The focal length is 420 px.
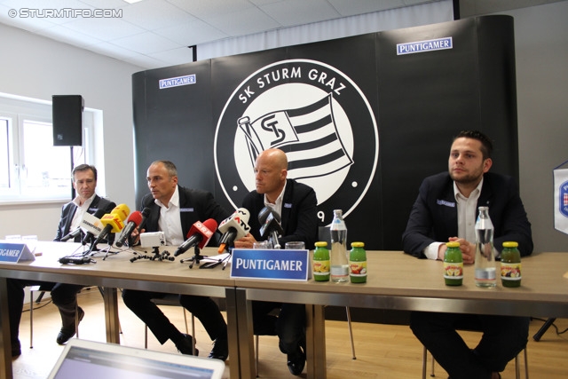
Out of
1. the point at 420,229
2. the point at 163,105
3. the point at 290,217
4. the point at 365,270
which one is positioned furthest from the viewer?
the point at 163,105

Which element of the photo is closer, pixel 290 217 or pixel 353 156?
pixel 290 217

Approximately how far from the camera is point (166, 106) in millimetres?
4074

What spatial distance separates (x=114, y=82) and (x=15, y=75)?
4.27 ft

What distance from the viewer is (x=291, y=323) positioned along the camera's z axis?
6.62 ft

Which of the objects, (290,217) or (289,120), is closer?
(290,217)

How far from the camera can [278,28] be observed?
4.62 metres

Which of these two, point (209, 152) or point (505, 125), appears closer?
point (505, 125)

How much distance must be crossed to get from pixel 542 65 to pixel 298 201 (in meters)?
3.20

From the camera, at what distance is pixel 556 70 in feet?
13.1

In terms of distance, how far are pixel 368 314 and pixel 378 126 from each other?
146 centimetres

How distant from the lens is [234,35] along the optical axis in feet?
15.8

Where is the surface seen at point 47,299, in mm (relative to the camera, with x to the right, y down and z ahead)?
(-2434, 1132, 4293)

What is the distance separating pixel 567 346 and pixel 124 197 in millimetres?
4904

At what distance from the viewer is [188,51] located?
5230 millimetres

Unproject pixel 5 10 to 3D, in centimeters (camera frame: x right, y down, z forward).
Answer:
(-251, -162, 376)

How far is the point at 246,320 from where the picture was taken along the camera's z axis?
4.79 ft

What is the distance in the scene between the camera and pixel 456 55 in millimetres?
2984

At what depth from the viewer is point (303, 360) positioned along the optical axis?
2367mm

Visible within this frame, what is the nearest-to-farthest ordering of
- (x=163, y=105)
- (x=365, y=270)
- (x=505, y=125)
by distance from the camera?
(x=365, y=270), (x=505, y=125), (x=163, y=105)

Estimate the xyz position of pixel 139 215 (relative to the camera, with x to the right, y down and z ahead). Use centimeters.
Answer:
(-77, 14, 223)

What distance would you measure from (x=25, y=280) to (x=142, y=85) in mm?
2220

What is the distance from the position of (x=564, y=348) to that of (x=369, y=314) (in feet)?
4.16
